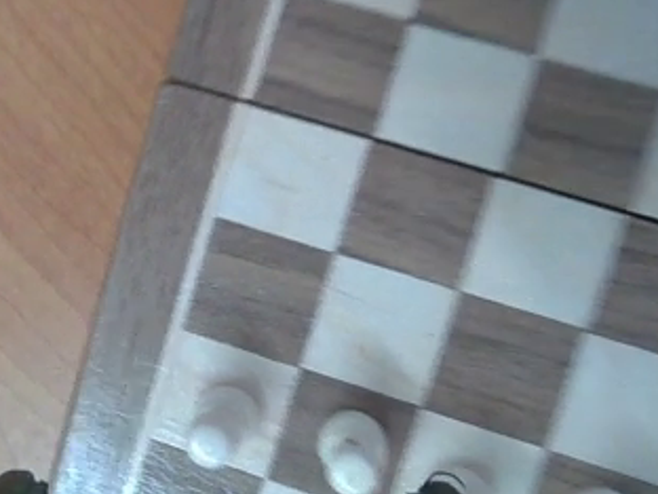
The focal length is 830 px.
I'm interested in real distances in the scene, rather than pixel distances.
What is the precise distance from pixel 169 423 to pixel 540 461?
9.0 centimetres

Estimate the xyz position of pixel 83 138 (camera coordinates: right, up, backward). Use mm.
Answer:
(-70, 31, -229)

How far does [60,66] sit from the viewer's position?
22.8cm

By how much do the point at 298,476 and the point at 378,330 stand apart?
0.137 ft

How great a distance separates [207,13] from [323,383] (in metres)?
0.10

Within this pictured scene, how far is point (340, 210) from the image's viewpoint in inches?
7.98

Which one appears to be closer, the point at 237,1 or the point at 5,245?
the point at 237,1

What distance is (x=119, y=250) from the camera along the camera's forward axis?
0.675 ft

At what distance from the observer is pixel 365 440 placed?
7.74 inches

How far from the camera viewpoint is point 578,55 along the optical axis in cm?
19.9

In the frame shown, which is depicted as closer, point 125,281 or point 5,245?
point 125,281

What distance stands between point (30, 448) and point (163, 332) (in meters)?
0.07

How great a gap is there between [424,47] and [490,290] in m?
0.06

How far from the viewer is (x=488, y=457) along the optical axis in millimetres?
205

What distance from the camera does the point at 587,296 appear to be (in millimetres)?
202

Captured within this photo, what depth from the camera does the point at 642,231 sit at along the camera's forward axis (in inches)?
7.91

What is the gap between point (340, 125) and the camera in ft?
0.66

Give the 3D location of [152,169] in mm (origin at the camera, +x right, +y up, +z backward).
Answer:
(-44, 19, -204)

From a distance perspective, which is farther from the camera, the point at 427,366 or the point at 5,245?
the point at 5,245

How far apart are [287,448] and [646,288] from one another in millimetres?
93

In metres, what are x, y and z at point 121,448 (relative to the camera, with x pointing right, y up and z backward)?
(-0.053, -0.052, -0.208)
